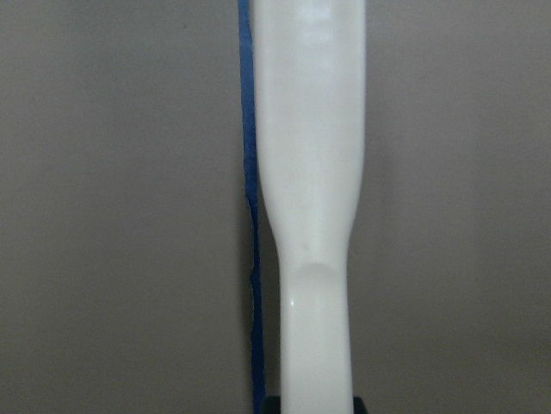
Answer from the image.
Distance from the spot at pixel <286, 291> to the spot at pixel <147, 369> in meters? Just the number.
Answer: 0.220
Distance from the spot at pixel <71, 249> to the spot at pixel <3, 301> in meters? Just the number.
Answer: 0.070
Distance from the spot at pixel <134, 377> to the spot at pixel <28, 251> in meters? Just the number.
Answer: 0.130
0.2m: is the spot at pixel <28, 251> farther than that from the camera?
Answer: Yep
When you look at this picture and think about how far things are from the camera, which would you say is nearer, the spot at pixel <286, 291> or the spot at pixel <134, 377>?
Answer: spot at pixel <286, 291>
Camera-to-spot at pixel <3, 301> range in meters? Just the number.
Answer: 0.315
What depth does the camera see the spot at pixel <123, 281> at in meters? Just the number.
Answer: 0.315
